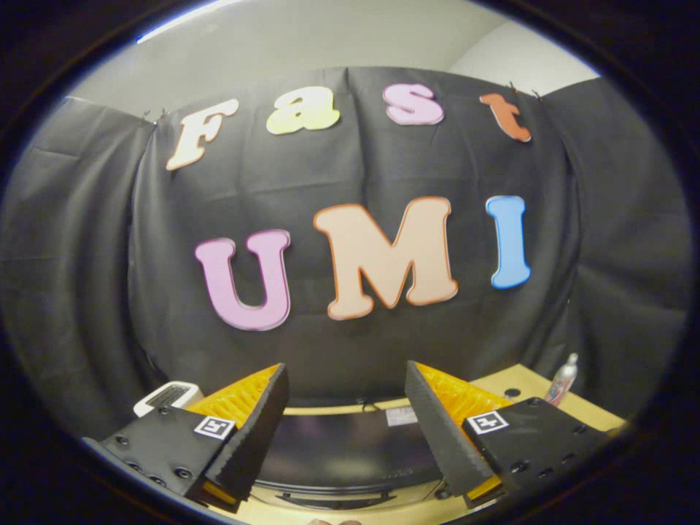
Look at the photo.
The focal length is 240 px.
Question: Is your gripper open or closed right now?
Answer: It is open

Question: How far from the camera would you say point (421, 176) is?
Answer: 593 millimeters

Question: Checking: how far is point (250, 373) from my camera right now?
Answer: 596 millimeters

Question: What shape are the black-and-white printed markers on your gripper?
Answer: Square

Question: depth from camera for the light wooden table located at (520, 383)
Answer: 496 millimeters

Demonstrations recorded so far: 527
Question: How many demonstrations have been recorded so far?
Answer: 527 demonstrations

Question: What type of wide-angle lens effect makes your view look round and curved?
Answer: Fisheye

